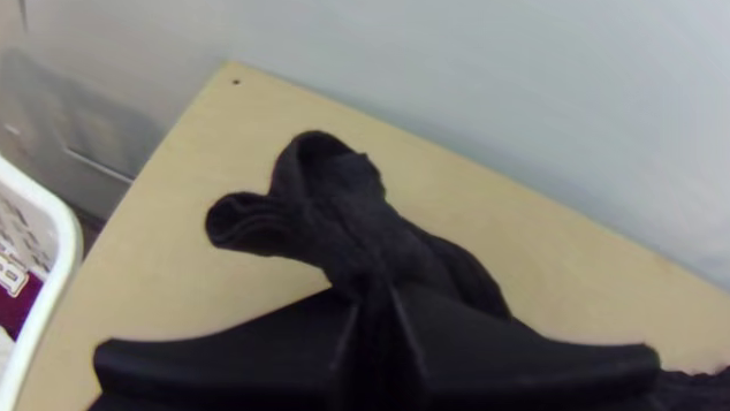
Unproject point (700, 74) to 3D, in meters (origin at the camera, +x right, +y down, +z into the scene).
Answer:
(0.320, -0.120, 0.262)

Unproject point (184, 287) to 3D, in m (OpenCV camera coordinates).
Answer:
(-0.129, 0.060, 0.261)

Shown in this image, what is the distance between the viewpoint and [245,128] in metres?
0.345

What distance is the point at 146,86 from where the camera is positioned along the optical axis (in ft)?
1.441

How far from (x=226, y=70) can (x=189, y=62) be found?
63 mm

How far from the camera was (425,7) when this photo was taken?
0.978ft

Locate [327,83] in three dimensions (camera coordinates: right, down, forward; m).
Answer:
(-0.038, -0.123, 0.387)

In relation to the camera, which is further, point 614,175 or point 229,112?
point 614,175

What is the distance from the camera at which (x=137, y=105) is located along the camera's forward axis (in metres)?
0.474

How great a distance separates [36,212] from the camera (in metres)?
0.257

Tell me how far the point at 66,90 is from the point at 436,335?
2.242 feet

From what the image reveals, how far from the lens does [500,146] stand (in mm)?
404

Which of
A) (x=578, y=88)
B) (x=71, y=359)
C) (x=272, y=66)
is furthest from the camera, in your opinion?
(x=272, y=66)

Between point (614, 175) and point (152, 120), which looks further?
point (152, 120)

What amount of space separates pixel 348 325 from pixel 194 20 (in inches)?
15.35

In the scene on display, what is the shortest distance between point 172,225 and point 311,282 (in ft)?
0.381

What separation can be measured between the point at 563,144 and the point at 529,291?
6.31 inches

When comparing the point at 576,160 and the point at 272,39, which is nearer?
the point at 272,39

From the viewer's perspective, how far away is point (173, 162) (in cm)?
30.6

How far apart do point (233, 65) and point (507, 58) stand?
0.272 m

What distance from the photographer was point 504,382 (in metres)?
0.039

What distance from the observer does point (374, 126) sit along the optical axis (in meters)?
0.390

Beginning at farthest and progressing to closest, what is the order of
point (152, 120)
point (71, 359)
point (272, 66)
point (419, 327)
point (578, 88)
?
point (152, 120) > point (272, 66) > point (578, 88) > point (71, 359) > point (419, 327)
